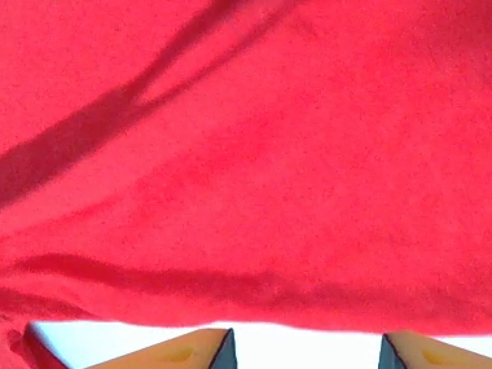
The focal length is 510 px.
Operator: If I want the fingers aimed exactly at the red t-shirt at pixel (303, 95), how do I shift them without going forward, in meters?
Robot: 0.001 m to the left and 0.024 m up.
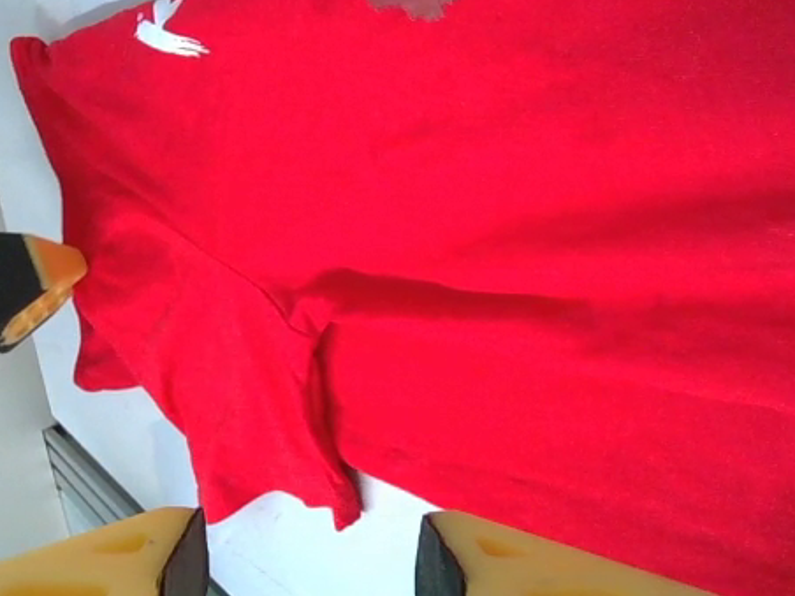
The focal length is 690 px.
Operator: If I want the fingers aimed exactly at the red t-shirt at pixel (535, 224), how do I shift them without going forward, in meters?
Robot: 0.060 m to the right and 0.006 m up.
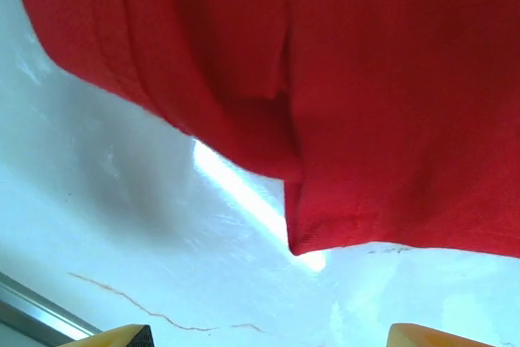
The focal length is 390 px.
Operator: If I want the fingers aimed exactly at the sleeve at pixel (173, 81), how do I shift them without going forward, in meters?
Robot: 0.019 m to the left and 0.060 m up.
